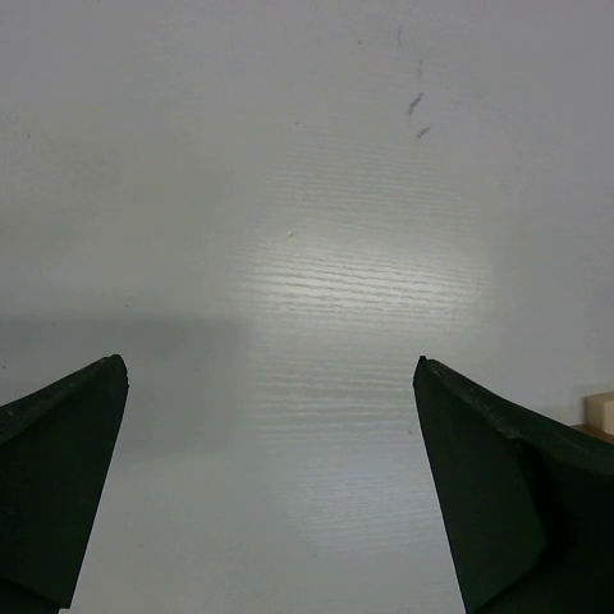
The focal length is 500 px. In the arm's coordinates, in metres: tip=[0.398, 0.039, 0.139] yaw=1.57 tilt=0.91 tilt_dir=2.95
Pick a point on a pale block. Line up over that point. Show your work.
Pale block: at (612, 412)
Going straight down, the gripper lands at: (223, 345)
Gap right in the picture ≈ 0.252 m
Gap up in the picture ≈ -0.050 m
Picture right, in the arm's axes = (cos(yaw), sin(yaw)) = (cos(1.57), sin(1.57)) = (0.001, 1.000)
Picture up, in the arm's axes = (-sin(yaw), cos(yaw)) = (-1.000, 0.001)
Move = gap right × picture right + gap up × picture up = 0.252 × (0.001, 1.000) + (-0.050) × (-1.000, 0.001) = (0.050, 0.252) m
Goal = tip + move = (0.398, 0.039) + (0.050, 0.252) = (0.448, 0.291) m
Length of the move = √(0.050² + 0.252²) = 0.257 m
Lined up before the move (within 0.02 m)? 0.257 ≥ 0.02, so no
